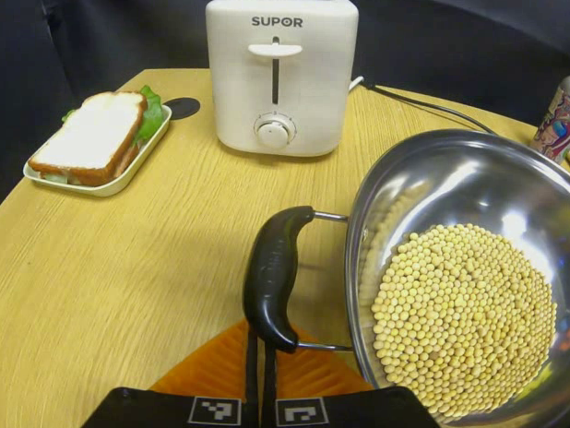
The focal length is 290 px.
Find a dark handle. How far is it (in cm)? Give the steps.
Pixel: (273, 262)
Edges: (246, 272), (295, 279)
Apparent span = sqrt((295 - 246)**2 + (279 - 272)**2) = 49 px
Actual span ~ 2.0 cm
Depth = focal length * actual span / apparent span = 290 * 2.0 / 49 = 11.8 cm
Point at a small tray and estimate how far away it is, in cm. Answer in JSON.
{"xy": [105, 190], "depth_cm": 21.4}
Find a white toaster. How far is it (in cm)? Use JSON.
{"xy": [281, 31], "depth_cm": 16.9}
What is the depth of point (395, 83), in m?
0.466
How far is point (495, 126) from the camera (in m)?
0.328
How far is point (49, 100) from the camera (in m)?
0.424
